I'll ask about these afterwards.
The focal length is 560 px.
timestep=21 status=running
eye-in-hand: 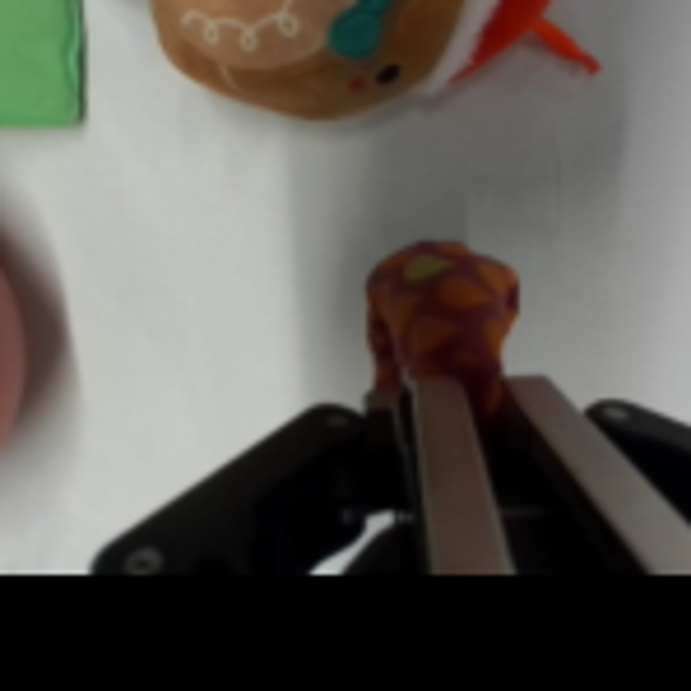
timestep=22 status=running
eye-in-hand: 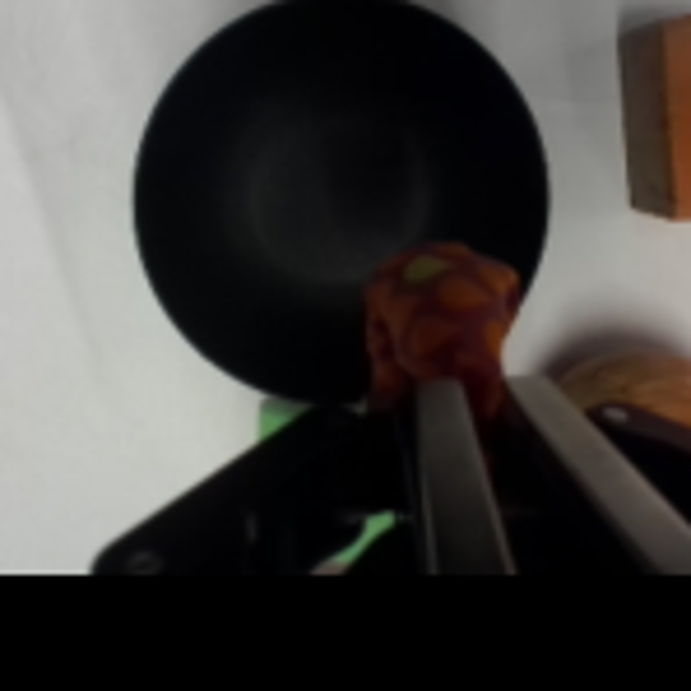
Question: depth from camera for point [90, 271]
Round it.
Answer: roughly 12 inches

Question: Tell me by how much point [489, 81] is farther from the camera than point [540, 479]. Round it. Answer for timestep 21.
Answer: roughly 5 inches

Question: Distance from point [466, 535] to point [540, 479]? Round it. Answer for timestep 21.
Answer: roughly 1 inch

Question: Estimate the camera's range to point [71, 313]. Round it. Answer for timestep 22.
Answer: roughly 12 inches

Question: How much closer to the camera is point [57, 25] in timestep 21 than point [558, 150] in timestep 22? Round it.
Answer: 3 inches

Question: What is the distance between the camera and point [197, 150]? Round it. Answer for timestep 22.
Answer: roughly 10 inches

